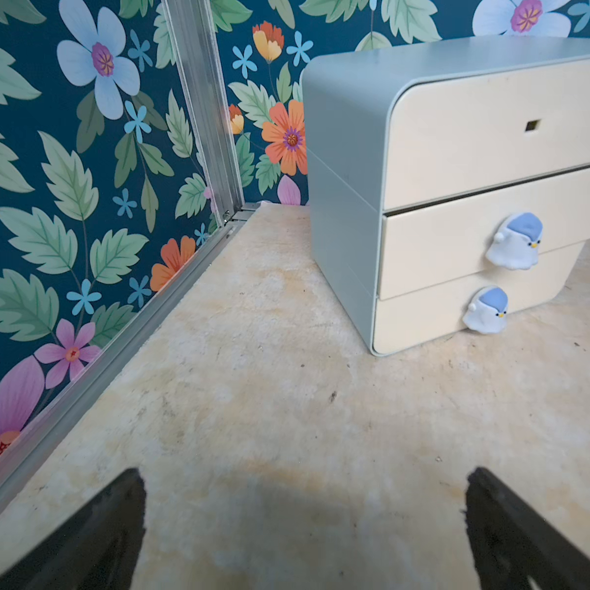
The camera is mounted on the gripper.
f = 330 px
### So is the storage box near (458, 133) left of the fingers, or right of them?
right

### In the gripper frame, how far must I translate up or down so I'm aligned with the storage box near (458, 133) (cm)?
up 8.2 cm

### What's the distance to the storage box near (458, 133) from the camera position (cm)?
15.8 cm

